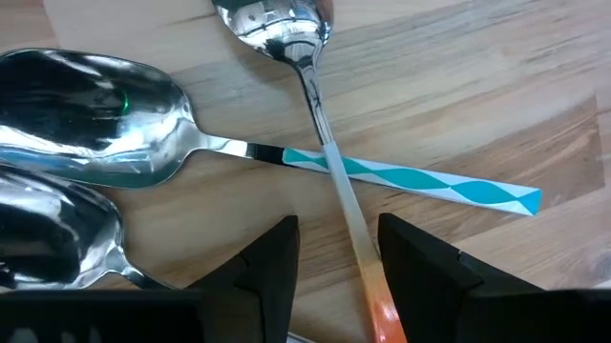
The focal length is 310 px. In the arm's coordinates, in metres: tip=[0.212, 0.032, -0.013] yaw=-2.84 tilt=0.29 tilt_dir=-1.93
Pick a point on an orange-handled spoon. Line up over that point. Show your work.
Orange-handled spoon: at (355, 229)
Going straight down, the gripper lands at: (336, 228)
Error right in the image ≈ 0.005 m
Error up in the image ≈ 0.000 m
Image right, in the arm's axes = (cos(yaw), sin(yaw)) = (cos(-2.84), sin(-2.84)) = (-0.955, -0.297)
Image up, in the arm's axes = (-sin(yaw), cos(yaw)) = (0.297, -0.955)
Move = error right × image right + error up × image up = 0.005 × (-0.955, -0.297) + 0.000 × (0.297, -0.955) = (-0.005, -0.001) m
New position = tip + move = (0.212, 0.032) + (-0.005, -0.001) = (0.207, 0.031) m
Distance to move = √((-0.005)² + (-0.001)²) = 0.005 m
Lined up before the move (within 0.02 m)? 0.005 < 0.02, so yes
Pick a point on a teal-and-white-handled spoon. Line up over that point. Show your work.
Teal-and-white-handled spoon: at (410, 181)
Going straight down, the gripper lands at: (336, 228)
Error right in the image ≈ 0.025 m
Error up in the image ≈ 0.016 m
Image right, in the arm's axes = (cos(yaw), sin(yaw)) = (cos(-2.84), sin(-2.84)) = (-0.955, -0.297)
Image up, in the arm's axes = (-sin(yaw), cos(yaw)) = (0.297, -0.955)
Move = error right × image right + error up × image up = 0.025 × (-0.955, -0.297) + 0.016 × (0.297, -0.955) = (-0.019, -0.023) m
New position = tip + move = (0.212, 0.032) + (-0.019, -0.023) = (0.193, 0.009) m
Distance to move = √((-0.019)² + (-0.023)²) = 0.030 m
Lined up before the move (within 0.02 m)? 0.030 ≥ 0.02, so no
